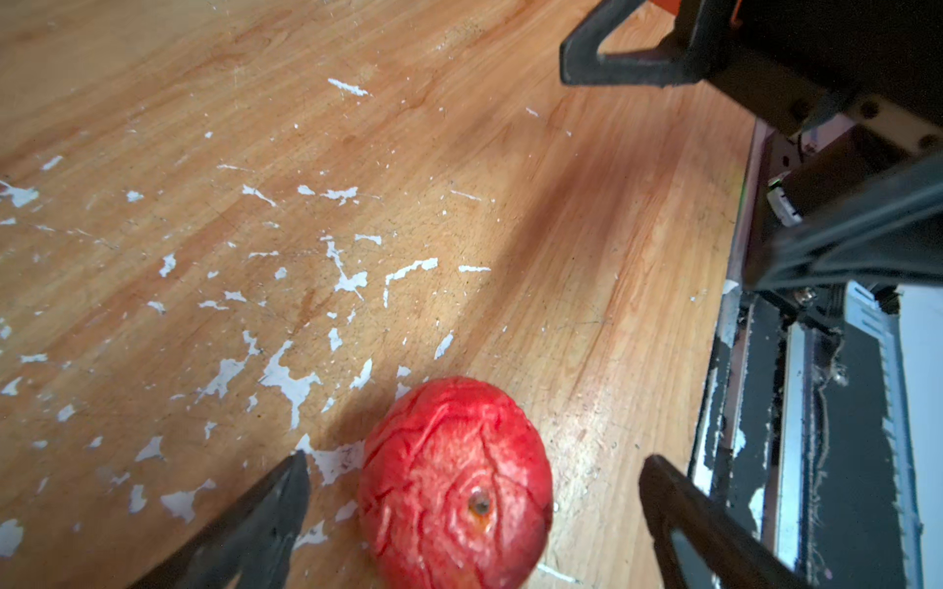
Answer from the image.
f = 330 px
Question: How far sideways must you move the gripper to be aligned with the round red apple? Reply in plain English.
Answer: The off-center distance of the round red apple from the gripper centerline is 0.6 cm to the left.

